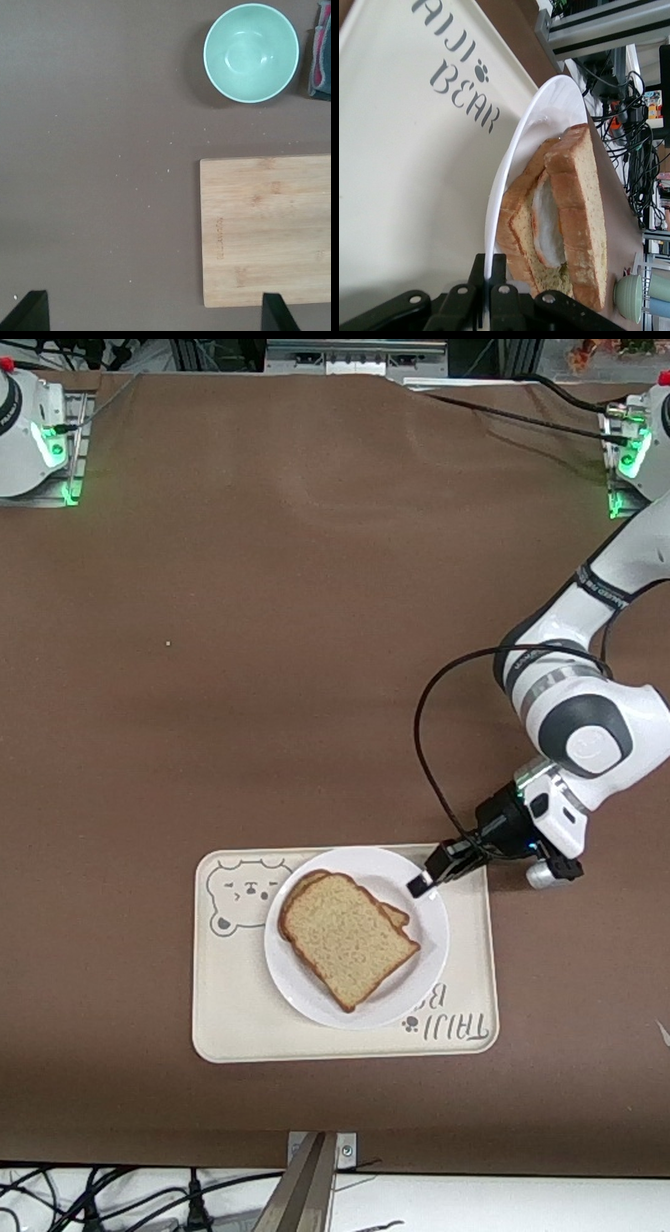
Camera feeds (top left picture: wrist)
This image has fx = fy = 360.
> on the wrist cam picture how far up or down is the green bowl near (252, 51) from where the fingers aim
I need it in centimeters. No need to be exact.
Up 18 cm
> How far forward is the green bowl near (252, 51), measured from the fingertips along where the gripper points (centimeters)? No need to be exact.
35 cm
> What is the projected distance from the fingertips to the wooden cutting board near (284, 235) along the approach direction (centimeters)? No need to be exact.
37 cm
